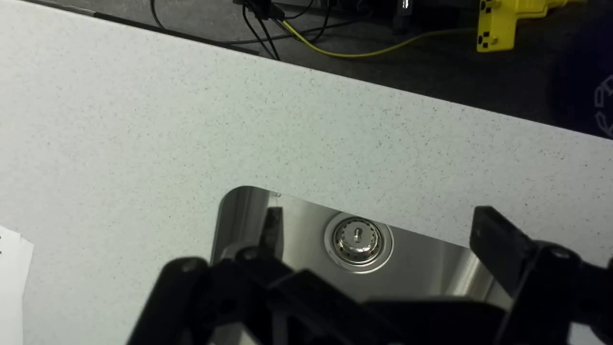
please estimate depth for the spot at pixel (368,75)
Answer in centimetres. About 132.2 cm.
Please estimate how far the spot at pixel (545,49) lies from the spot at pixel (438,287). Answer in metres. My estimate is 1.038 m.
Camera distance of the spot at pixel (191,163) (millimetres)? The camera is 447 mm from the spot at pixel (191,163).
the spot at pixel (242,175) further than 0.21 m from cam yes
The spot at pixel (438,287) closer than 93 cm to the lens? yes
